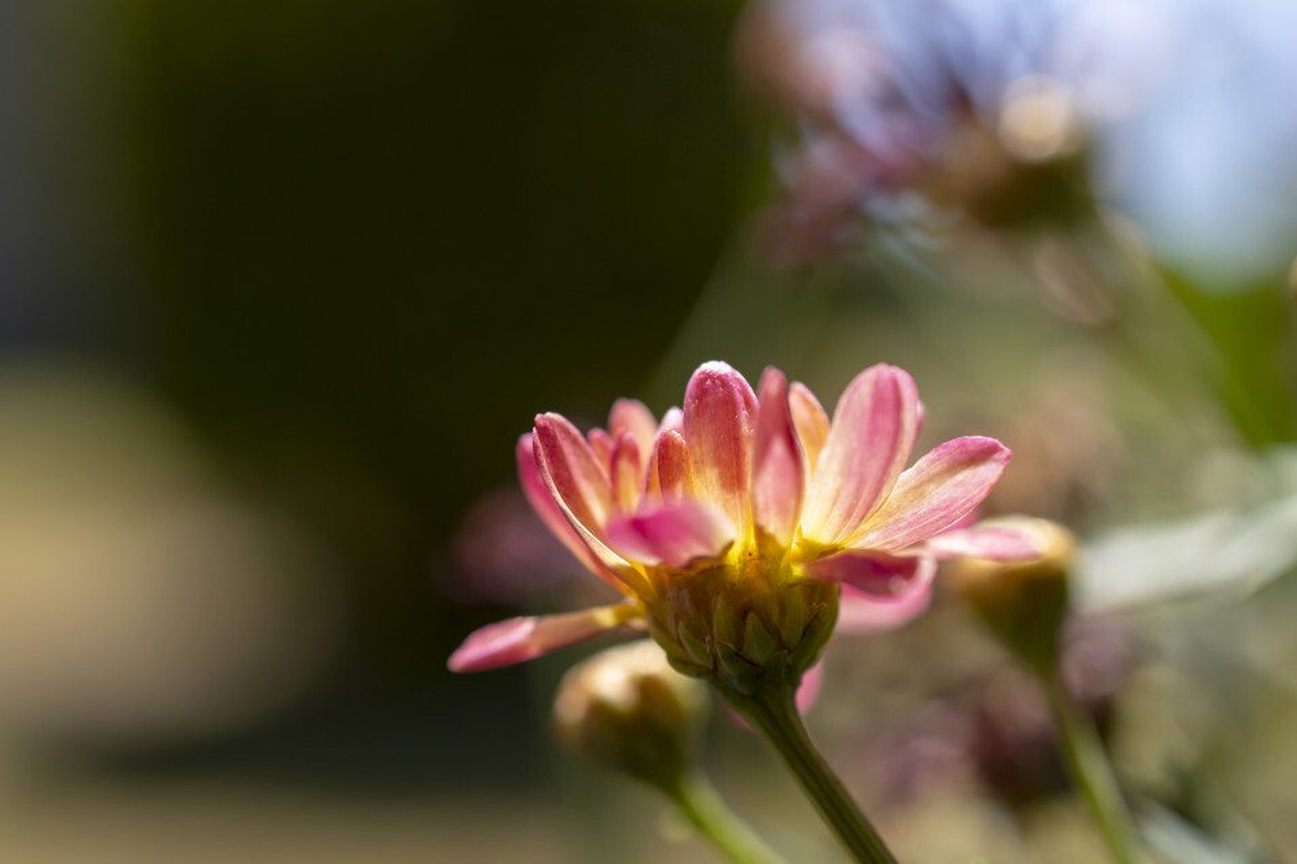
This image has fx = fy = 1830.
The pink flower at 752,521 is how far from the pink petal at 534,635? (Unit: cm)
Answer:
I'd say 1.6cm.
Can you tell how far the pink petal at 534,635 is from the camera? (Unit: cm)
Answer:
Roughly 11.5cm.
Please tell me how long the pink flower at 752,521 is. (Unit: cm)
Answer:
close to 3.4cm
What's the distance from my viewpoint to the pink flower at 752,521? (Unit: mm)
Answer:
About 112mm.
